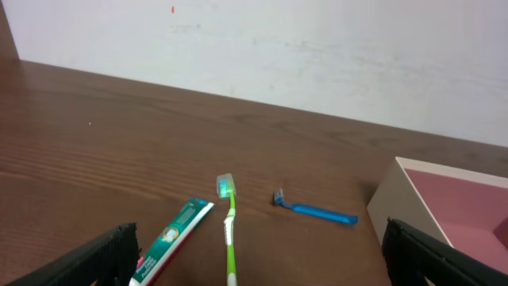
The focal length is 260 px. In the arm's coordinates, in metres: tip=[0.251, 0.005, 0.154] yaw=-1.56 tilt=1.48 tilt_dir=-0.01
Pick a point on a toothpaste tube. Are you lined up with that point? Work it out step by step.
Toothpaste tube: at (163, 249)
Spot straight below the gripper: below the image
Gap right in the image ≈ -0.059 m
Gap up in the image ≈ 0.089 m
Image right, in the arm's axes = (cos(yaw), sin(yaw)) = (cos(-1.56), sin(-1.56)) = (0.011, -1.000)
Image up, in the arm's axes = (-sin(yaw), cos(yaw)) = (1.000, 0.011)
Move = gap right · image right + gap up · image up = -0.059 · (0.011, -1.000) + 0.089 · (1.000, 0.011) = (0.088, 0.060) m
Goal = tip + move = (0.251, 0.005) + (0.088, 0.060) = (0.339, 0.065) m
Distance to move = √(0.088² + 0.060²) = 0.107 m
Lined up (within 0.02 m)? 0.107 ≥ 0.02, so no
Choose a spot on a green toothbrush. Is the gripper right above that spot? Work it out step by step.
Green toothbrush: at (226, 191)
Spot straight below the gripper: below the image
Gap right in the image ≈ -0.008 m
Gap up in the image ≈ 0.187 m
Image right, in the arm's axes = (cos(yaw), sin(yaw)) = (cos(-1.56), sin(-1.56)) = (0.011, -1.000)
Image up, in the arm's axes = (-sin(yaw), cos(yaw)) = (1.000, 0.011)
Move = gap right · image right + gap up · image up = -0.008 · (0.011, -1.000) + 0.187 · (1.000, 0.011) = (0.187, 0.010) m
Goal = tip + move = (0.251, 0.005) + (0.187, 0.010) = (0.438, 0.015) m
Distance to move = √(0.187² + 0.010²) = 0.187 m
Lined up (within 0.02 m)? 0.187 ≥ 0.02, so no
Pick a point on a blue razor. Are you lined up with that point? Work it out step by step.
Blue razor: at (332, 215)
Spot straight below the gripper: below the image
Gap right in the image ≈ 0.131 m
Gap up in the image ≈ 0.171 m
Image right, in the arm's axes = (cos(yaw), sin(yaw)) = (cos(-1.56), sin(-1.56)) = (0.011, -1.000)
Image up, in the arm's axes = (-sin(yaw), cos(yaw)) = (1.000, 0.011)
Move = gap right · image right + gap up · image up = 0.131 · (0.011, -1.000) + 0.171 · (1.000, 0.011) = (0.172, -0.129) m
Goal = tip + move = (0.251, 0.005) + (0.172, -0.129) = (0.423, -0.124) m
Distance to move = √(0.172² + (-0.129)²) = 0.215 m
Lined up (within 0.02 m)? 0.215 ≥ 0.02, so no
